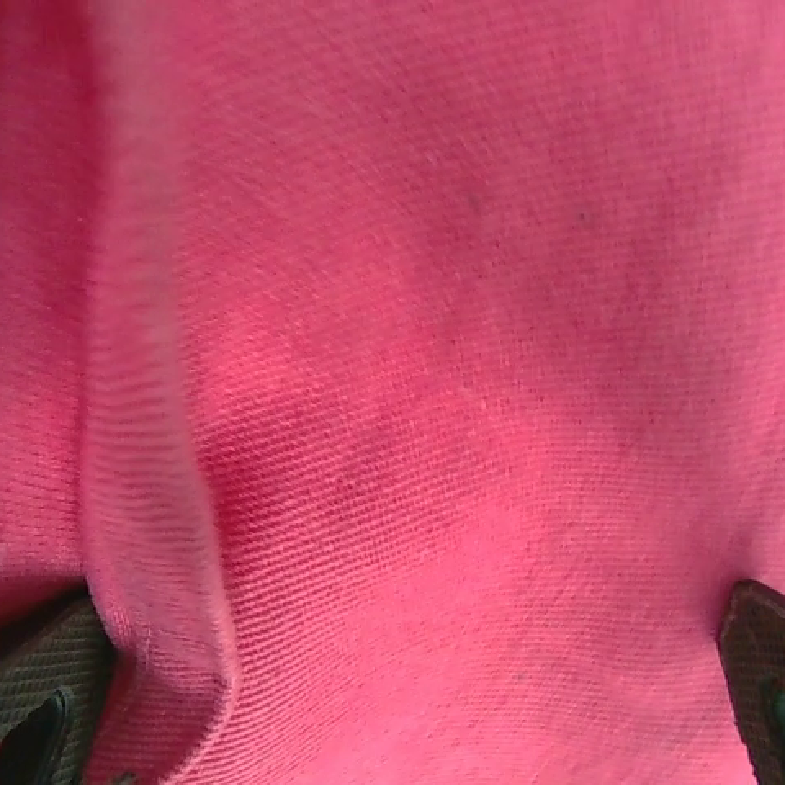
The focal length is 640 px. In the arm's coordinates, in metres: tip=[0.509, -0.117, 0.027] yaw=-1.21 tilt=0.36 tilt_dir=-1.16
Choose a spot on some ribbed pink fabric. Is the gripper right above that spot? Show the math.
Ribbed pink fabric: pixel (412, 344)
Where the gripper would land: (398, 585)
Gap right in the image ≈ 0.006 m
Gap up in the image ≈ 0.037 m
Image right, in the arm's axes = (cos(yaw), sin(yaw)) = (cos(-1.21), sin(-1.21)) = (0.353, -0.936)
Image up, in the arm's axes = (-sin(yaw), cos(yaw)) = (0.936, 0.353)
Move = gap right × image right + gap up × image up = 0.006 × (0.353, -0.936) + 0.037 × (0.936, 0.353) = (0.037, 0.007) m
Goal = tip + move = (0.509, -0.117) + (0.037, 0.007) = (0.546, -0.110) m
Length of the move = √(0.037² + 0.007²) = 0.038 m
Lined up (within 0.02 m)? 0.038 ≥ 0.02, so no
